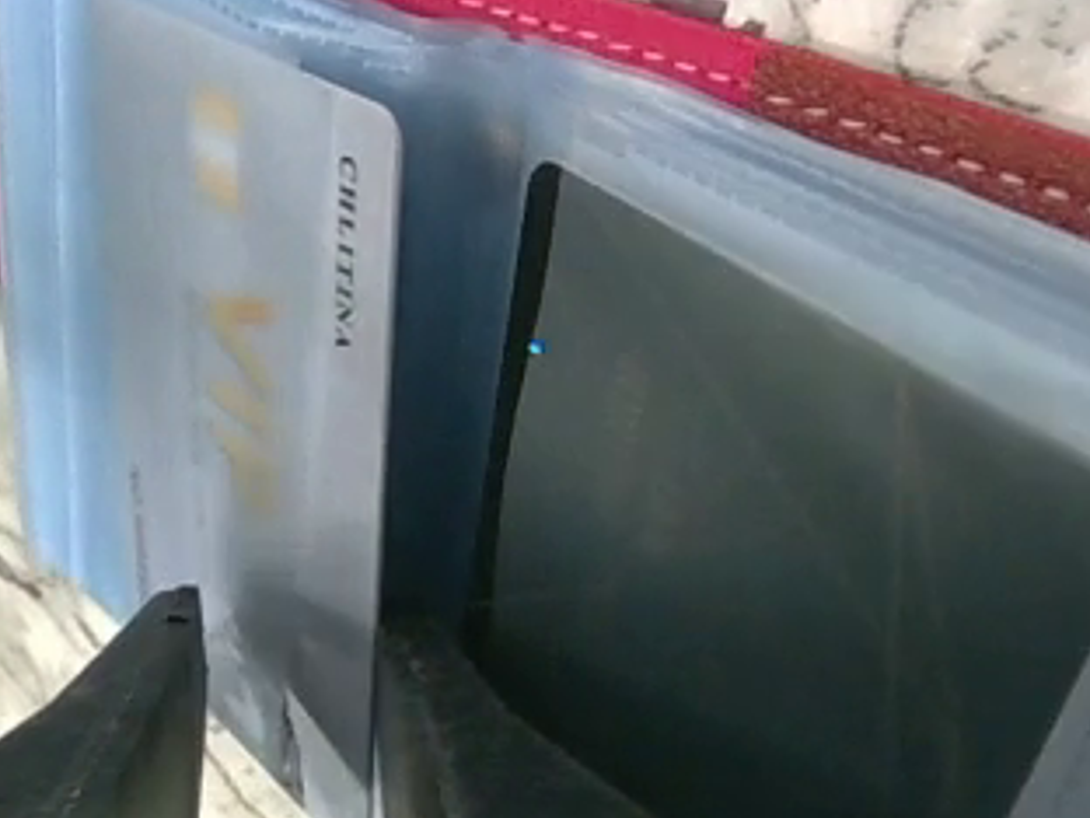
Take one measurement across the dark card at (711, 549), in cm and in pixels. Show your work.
Physical span ≈ 5.0 cm
Opposite edges: (496, 430), (1049, 736)
Apparent span = √((1049 − 496)² + (736 − 430)²) = 632 px
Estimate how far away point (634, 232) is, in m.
0.104
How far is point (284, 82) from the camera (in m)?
0.120
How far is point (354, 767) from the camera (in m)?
0.147
